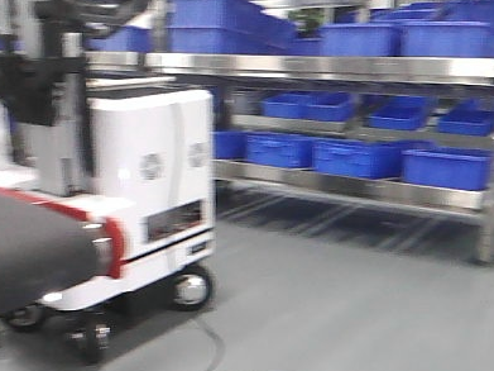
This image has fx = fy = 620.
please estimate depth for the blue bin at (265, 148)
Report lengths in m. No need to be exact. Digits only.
3.3
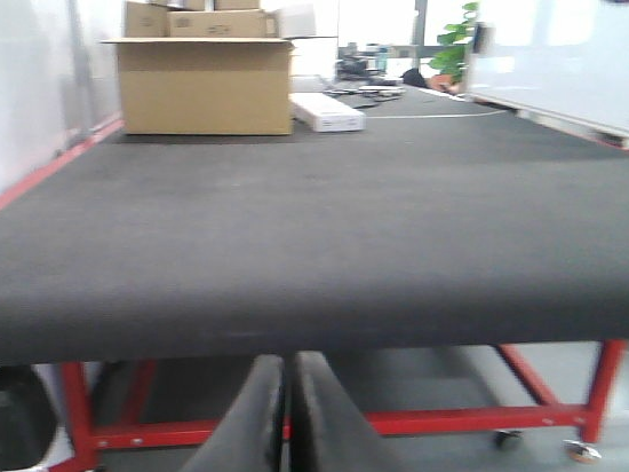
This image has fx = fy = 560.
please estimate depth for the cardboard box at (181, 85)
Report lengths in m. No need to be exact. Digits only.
1.5
